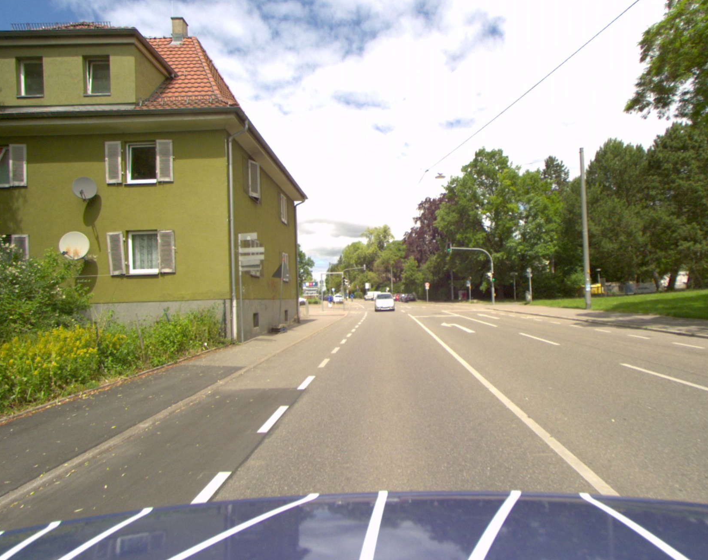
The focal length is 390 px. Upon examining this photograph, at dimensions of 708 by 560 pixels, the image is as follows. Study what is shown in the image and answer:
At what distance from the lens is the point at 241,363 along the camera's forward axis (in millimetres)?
9913

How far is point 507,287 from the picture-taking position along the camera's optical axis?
51.3 m

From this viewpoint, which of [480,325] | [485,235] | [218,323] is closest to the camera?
[218,323]

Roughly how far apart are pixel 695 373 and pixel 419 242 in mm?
64123

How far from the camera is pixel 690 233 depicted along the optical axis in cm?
3125

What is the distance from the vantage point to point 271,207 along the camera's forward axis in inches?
663

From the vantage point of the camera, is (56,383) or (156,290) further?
(156,290)

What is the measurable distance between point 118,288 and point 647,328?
701 inches

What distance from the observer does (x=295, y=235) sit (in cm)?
2113

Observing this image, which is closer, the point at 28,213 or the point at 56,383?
the point at 56,383

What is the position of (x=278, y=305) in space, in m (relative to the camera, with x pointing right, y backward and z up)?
(-3.20, -17.23, -1.14)

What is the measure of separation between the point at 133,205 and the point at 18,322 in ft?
17.7

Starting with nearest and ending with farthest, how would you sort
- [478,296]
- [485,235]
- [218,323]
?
[218,323] < [485,235] < [478,296]

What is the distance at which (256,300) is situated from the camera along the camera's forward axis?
14458 millimetres

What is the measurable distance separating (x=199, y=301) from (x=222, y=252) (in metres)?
1.60

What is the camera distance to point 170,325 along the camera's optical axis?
1004 centimetres

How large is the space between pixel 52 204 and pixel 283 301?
8629 mm

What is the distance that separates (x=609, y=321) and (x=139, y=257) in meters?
18.5

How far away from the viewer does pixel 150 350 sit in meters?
9.07

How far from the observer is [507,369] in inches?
309

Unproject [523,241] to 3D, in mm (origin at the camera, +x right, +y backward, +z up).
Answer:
(19766, -44158, 4366)

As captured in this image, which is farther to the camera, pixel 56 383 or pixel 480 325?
pixel 480 325

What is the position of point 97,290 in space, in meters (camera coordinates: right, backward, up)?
(-7.63, -12.43, -0.35)
